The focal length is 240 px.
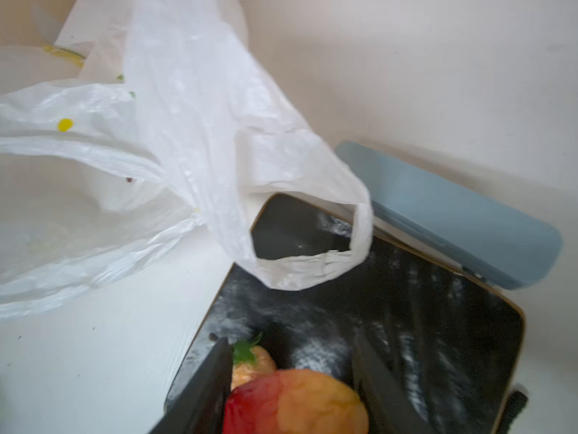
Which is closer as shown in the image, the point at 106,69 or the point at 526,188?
the point at 526,188

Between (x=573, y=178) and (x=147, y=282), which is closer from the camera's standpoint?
(x=573, y=178)

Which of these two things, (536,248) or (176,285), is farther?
(176,285)

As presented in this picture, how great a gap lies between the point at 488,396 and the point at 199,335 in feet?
0.686

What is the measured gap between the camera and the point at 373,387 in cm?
6.8

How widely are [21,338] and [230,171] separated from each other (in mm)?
376

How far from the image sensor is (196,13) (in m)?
0.121

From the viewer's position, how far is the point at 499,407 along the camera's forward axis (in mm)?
146

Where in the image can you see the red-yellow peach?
(294, 403)

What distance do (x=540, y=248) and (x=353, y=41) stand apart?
0.801 feet

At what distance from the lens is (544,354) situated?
0.159 m

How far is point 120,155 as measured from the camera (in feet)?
0.630

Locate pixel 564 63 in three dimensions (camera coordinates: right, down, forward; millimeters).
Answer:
(227, -118, 195)

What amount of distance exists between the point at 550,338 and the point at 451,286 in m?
0.069

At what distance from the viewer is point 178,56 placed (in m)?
0.134

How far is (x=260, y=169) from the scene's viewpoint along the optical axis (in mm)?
127

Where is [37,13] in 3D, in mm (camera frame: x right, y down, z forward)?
(-490, -371, 476)

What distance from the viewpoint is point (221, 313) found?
21.3cm
